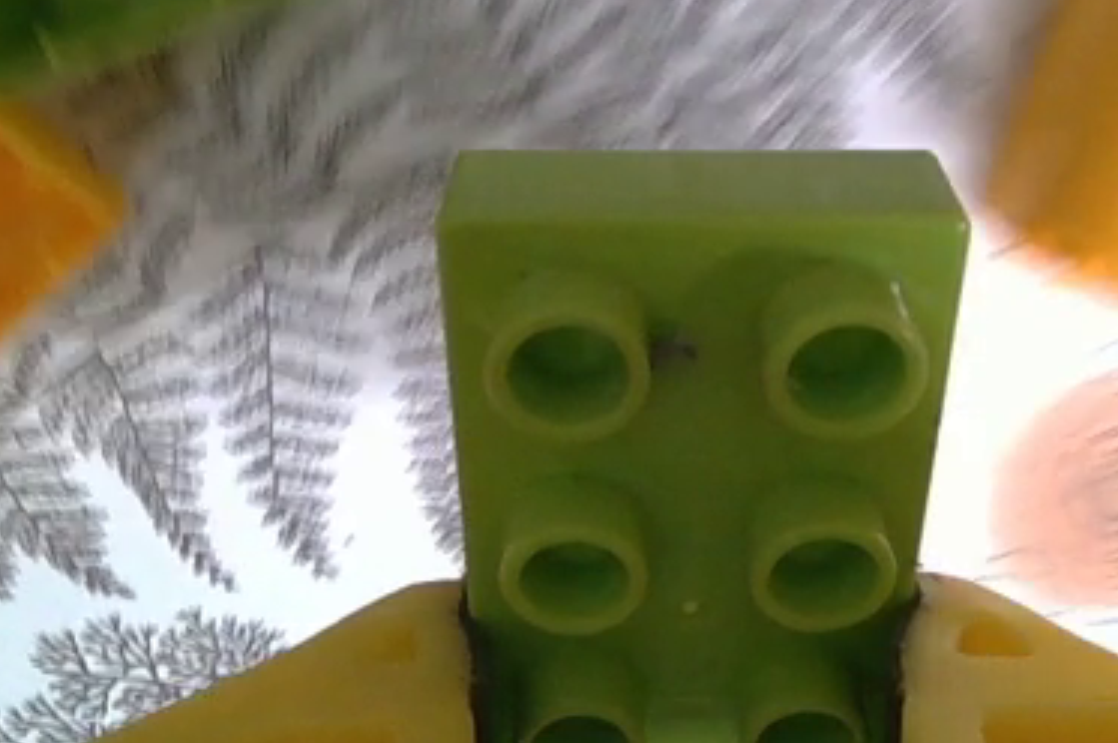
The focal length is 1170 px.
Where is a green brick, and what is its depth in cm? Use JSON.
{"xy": [699, 340], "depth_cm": 7.1}
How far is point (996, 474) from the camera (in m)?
0.154
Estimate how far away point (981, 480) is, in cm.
15.4
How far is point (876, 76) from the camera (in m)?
0.135
